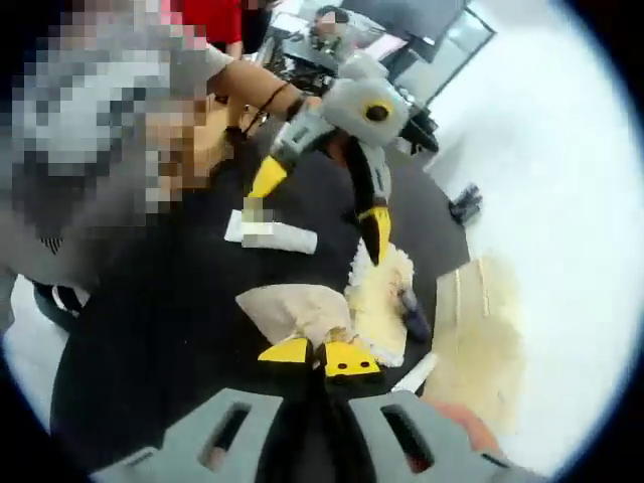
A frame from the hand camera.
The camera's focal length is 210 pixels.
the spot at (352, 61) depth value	5.7 inches
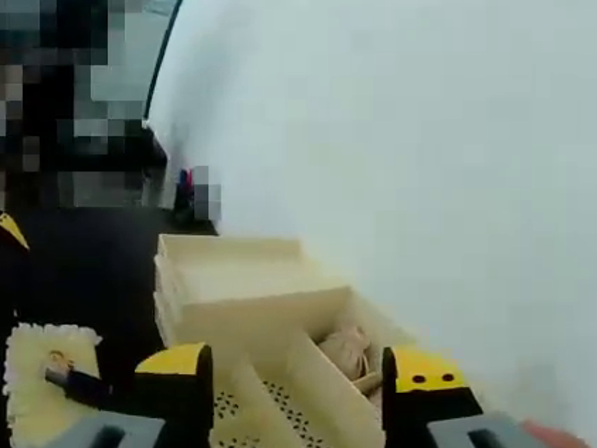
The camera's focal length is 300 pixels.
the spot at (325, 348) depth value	12.8 inches
